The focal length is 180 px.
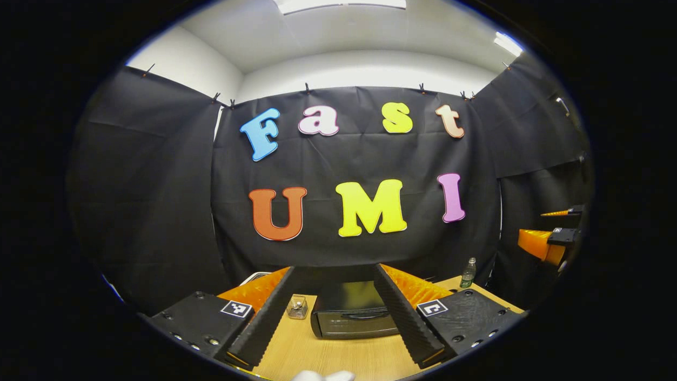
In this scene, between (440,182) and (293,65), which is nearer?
(440,182)

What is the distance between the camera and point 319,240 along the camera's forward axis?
714mm

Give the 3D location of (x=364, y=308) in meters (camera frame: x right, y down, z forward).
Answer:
(0.067, 0.333, 0.331)

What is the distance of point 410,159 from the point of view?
0.79 m

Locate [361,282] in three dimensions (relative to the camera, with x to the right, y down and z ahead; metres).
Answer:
(0.075, 0.342, 0.489)

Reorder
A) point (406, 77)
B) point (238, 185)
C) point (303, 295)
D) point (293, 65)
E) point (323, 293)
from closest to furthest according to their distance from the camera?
point (323, 293) < point (303, 295) < point (238, 185) < point (406, 77) < point (293, 65)

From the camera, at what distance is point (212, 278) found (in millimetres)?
568

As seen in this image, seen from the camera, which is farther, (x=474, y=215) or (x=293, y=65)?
(x=293, y=65)

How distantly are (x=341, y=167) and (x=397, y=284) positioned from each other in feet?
2.33

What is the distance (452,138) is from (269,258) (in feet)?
3.88

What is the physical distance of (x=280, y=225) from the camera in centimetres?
74.0

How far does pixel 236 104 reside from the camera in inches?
33.27

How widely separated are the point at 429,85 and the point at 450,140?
1.911ft

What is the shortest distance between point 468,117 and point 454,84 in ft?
1.76

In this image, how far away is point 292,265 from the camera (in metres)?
0.69

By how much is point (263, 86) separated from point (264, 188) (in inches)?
44.29

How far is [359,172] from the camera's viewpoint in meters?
0.78

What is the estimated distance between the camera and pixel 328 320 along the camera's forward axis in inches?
12.20

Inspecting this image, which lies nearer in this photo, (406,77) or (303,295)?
(303,295)

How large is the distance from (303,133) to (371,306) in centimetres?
84.7

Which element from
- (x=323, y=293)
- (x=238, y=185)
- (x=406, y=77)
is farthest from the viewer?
(x=406, y=77)

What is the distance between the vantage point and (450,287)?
0.52 meters

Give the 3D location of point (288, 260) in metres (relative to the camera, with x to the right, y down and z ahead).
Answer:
(-0.225, 0.360, 0.697)
